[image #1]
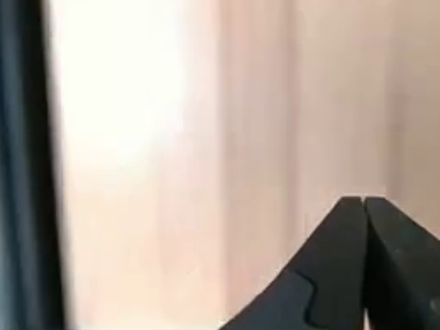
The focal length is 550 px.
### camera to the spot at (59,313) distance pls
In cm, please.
21.1 cm

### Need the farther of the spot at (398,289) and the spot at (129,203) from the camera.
the spot at (129,203)

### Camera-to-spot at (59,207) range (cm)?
20.0 cm

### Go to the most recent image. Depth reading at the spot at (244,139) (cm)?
15.1 cm

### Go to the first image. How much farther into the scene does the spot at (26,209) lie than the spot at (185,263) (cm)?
3.2 cm

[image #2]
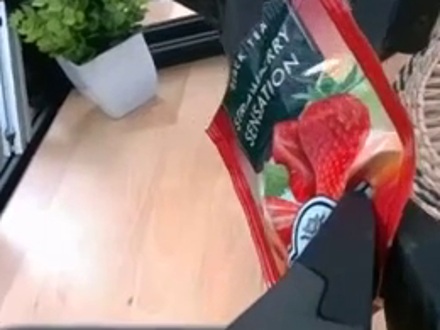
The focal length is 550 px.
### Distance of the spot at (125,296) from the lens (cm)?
37.0 cm

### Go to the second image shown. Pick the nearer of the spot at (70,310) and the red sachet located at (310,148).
the red sachet located at (310,148)

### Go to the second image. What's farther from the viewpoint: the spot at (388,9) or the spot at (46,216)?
the spot at (46,216)

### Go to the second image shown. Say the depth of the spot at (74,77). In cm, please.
52.9 cm

